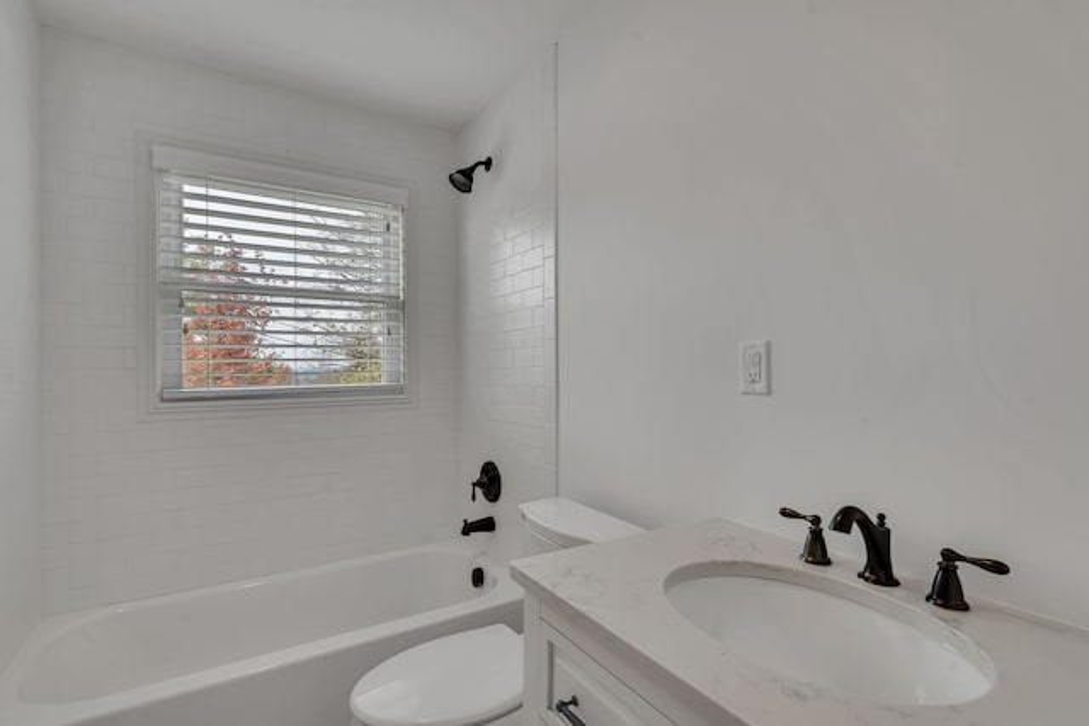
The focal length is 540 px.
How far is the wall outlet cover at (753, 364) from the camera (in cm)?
127.9
